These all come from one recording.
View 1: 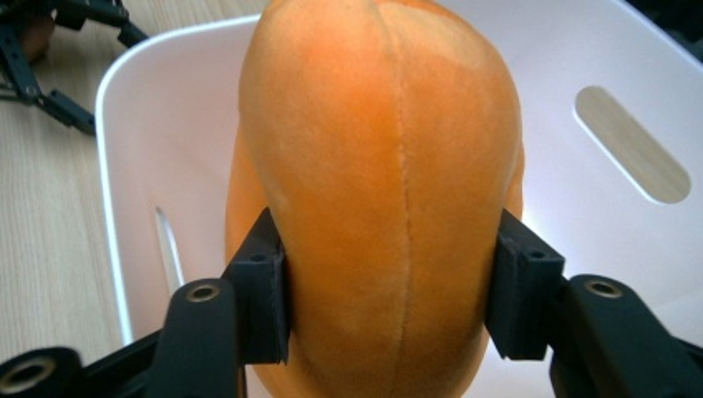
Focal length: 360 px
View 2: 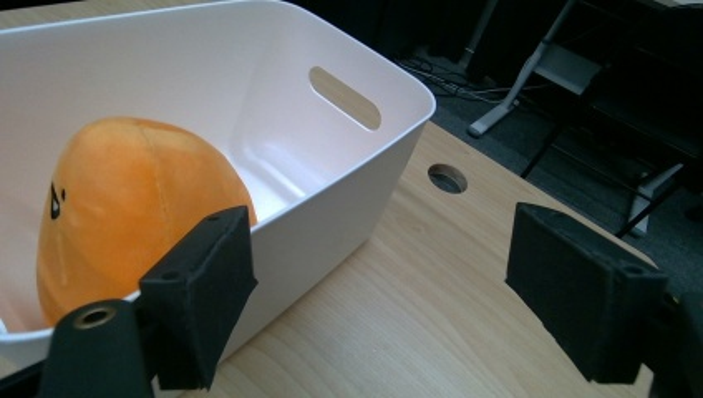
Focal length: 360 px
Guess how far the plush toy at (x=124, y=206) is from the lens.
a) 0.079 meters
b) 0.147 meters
b) 0.147 meters
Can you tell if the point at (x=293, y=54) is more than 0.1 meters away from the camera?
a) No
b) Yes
b) Yes
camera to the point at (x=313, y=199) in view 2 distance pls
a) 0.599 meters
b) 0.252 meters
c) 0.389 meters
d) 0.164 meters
d) 0.164 meters
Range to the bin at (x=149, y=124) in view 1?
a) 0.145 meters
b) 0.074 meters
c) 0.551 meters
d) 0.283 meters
a) 0.145 meters
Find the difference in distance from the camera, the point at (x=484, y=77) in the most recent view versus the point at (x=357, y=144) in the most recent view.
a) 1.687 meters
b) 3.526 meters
a) 1.687 meters
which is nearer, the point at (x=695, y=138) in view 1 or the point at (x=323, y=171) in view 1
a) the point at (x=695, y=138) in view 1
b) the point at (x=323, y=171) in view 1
b) the point at (x=323, y=171) in view 1
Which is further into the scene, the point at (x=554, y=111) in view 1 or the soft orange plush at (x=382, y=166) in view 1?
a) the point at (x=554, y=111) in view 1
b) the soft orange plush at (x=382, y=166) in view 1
a) the point at (x=554, y=111) in view 1
